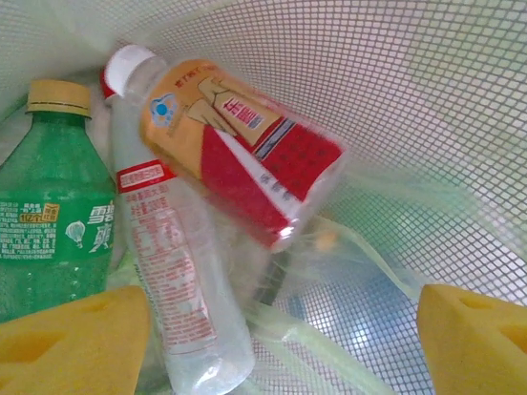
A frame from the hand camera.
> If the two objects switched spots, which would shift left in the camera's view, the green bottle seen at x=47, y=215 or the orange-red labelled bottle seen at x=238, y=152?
The orange-red labelled bottle
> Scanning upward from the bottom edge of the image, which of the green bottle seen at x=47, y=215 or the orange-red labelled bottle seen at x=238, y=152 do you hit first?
The green bottle
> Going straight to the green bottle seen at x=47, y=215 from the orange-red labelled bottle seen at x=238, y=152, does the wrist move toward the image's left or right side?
Left
